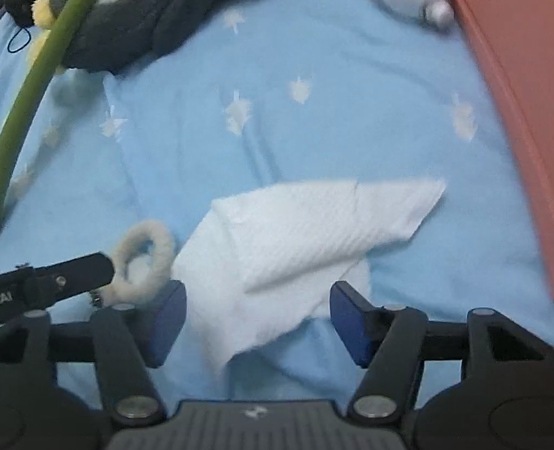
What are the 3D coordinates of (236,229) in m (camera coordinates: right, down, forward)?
(-0.023, 0.002, 0.230)

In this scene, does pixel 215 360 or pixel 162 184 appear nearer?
pixel 215 360

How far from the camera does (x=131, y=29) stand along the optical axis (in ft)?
1.10

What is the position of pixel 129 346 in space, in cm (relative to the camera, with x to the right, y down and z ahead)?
(-2.9, 2.5, 7.5)

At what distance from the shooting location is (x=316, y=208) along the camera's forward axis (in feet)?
0.76

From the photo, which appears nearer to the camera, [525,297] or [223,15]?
[525,297]

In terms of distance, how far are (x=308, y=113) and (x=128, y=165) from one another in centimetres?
15.0

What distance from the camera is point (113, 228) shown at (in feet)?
0.97

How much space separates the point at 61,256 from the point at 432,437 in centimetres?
31.9

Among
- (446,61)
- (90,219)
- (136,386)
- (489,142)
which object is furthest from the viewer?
(90,219)

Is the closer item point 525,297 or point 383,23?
point 525,297

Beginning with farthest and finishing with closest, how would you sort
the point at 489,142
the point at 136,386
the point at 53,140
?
1. the point at 53,140
2. the point at 489,142
3. the point at 136,386

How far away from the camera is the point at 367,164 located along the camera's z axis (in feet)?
0.85

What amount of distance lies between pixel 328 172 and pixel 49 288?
0.599 ft

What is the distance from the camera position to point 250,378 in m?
0.22

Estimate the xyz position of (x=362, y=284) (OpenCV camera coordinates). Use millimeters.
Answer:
(47, 33, 219)

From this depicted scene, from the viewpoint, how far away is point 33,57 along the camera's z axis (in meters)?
0.33

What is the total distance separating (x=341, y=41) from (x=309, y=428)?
0.33m

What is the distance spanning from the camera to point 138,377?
0.214 feet

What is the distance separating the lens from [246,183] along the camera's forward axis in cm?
27.7

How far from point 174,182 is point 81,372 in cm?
15.3

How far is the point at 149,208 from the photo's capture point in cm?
28.8

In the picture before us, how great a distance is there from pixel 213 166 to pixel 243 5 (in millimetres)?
199
